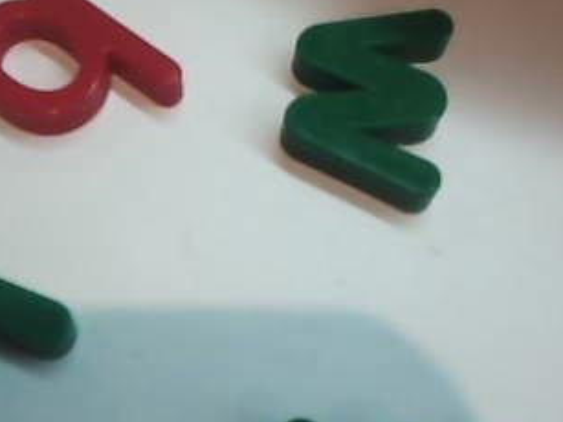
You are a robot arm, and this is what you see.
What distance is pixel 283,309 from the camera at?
approximately 11.9 cm
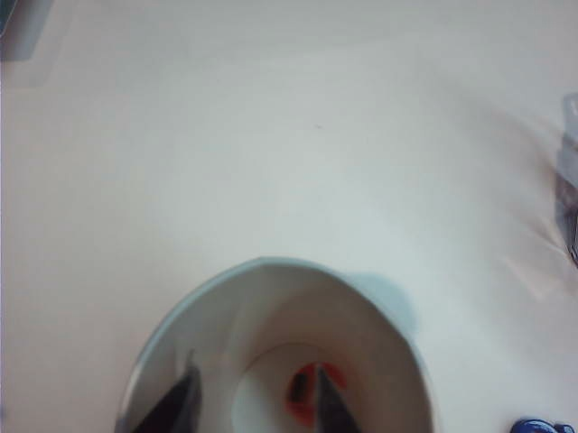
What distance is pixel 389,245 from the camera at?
approximately 20.1 cm
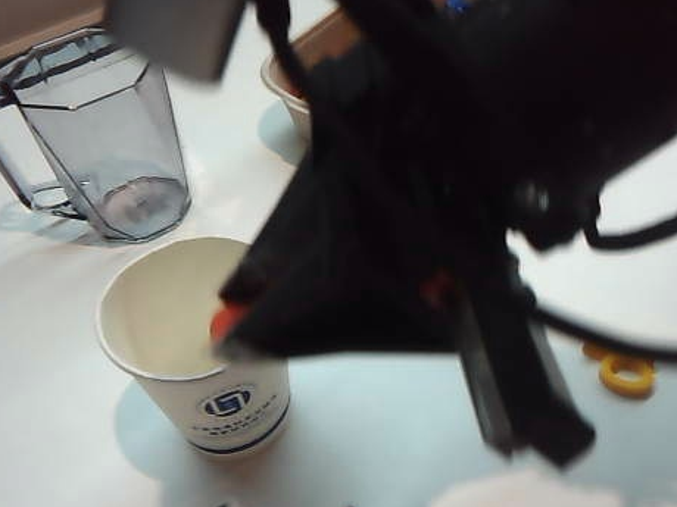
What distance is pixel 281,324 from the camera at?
approximately 18.7 cm
